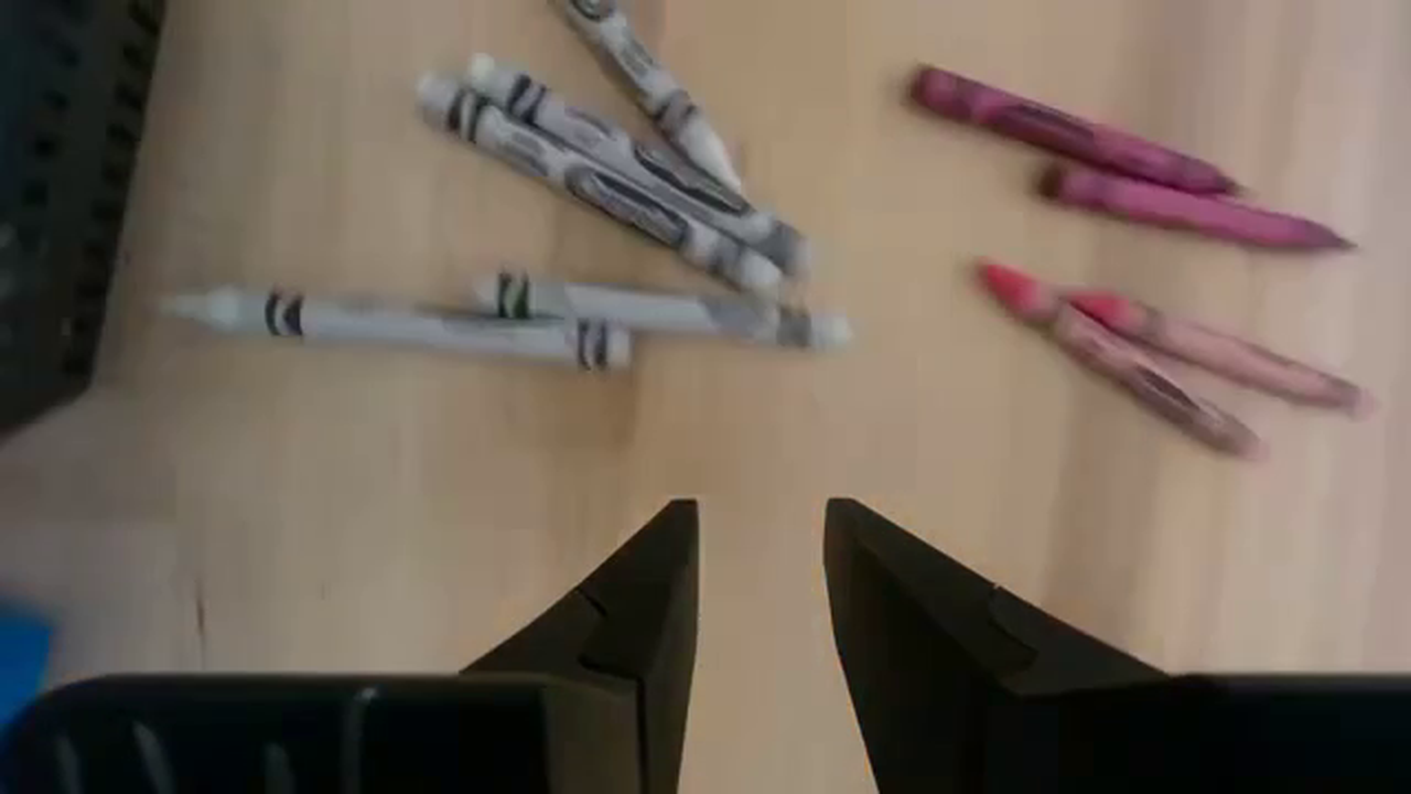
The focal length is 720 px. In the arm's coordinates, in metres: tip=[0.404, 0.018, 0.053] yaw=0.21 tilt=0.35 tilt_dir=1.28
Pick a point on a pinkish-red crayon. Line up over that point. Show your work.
Pinkish-red crayon: pixel (1094, 345)
Going straight down, the gripper lands at: (708, 471)
Offset right in the image ≈ 0.096 m
Offset up in the image ≈ 0.029 m
Image right, in the arm's axes = (cos(yaw), sin(yaw)) = (cos(0.21), sin(0.21)) = (0.978, 0.208)
Image up, in the arm's axes = (-sin(yaw), cos(yaw)) = (-0.208, 0.978)
Move = offset right * image right + offset up * image up = 0.096 * (0.978, 0.208) + 0.029 * (-0.208, 0.978) = (0.088, 0.048) m
Goal = tip + move = (0.404, 0.018) + (0.088, 0.048) = (0.492, 0.066) m
Distance to move = sqrt(0.088^2 + 0.048^2) = 0.100 m
Lined up to begin with (within 0.02 m)? 0.100 >= 0.02, so no
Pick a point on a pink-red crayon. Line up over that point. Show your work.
Pink-red crayon: pixel (966, 100)
Going straight down, the gripper lands at: (708, 471)
Offset right in the image ≈ 0.058 m
Offset up in the image ≈ 0.084 m
Image right, in the arm's axes = (cos(yaw), sin(yaw)) = (cos(0.21), sin(0.21)) = (0.978, 0.208)
Image up, in the arm's axes = (-sin(yaw), cos(yaw)) = (-0.208, 0.978)
Move = offset right * image right + offset up * image up = 0.058 * (0.978, 0.208) + 0.084 * (-0.208, 0.978) = (0.039, 0.094) m
Goal = tip + move = (0.404, 0.018) + (0.039, 0.094) = (0.443, 0.112) m
Distance to move = sqrt(0.039^2 + 0.094^2) = 0.102 m
Lined up to begin with (within 0.02 m)? 0.102 >= 0.02, so no
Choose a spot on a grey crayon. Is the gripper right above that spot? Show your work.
Grey crayon: pixel (688, 190)
Going straight down, the gripper lands at: (708, 471)
Offset right in the image ≈ -0.006 m
Offset up in the image ≈ 0.060 m
Image right, in the arm's axes = (cos(yaw), sin(yaw)) = (cos(0.21), sin(0.21)) = (0.978, 0.208)
Image up, in the arm's axes = (-sin(yaw), cos(yaw)) = (-0.208, 0.978)
Move = offset right * image right + offset up * image up = -0.006 * (0.978, 0.208) + 0.060 * (-0.208, 0.978) = (-0.018, 0.057) m
Goal = tip + move = (0.404, 0.018) + (-0.018, 0.057) = (0.386, 0.075) m
Distance to move = sqrt((-0.018)^2 + 0.057^2) = 0.060 m
Lined up (within 0.02 m)? 0.060 >= 0.02, so no
